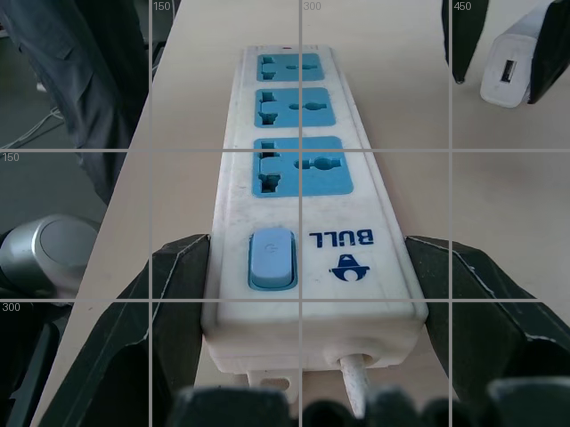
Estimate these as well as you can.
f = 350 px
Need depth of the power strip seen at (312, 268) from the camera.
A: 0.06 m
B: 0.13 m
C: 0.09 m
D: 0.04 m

C

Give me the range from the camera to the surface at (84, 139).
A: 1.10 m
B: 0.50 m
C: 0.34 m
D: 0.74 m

D

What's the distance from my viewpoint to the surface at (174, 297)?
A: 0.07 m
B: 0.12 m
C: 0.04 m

A

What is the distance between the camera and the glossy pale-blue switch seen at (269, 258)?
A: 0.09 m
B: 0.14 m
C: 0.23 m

A

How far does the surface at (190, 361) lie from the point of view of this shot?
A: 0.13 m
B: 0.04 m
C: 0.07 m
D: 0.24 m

C

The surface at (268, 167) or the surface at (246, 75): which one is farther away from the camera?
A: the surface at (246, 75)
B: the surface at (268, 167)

A

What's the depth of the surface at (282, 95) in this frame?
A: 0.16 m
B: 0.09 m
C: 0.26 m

A

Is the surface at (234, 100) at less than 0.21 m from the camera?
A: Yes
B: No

A

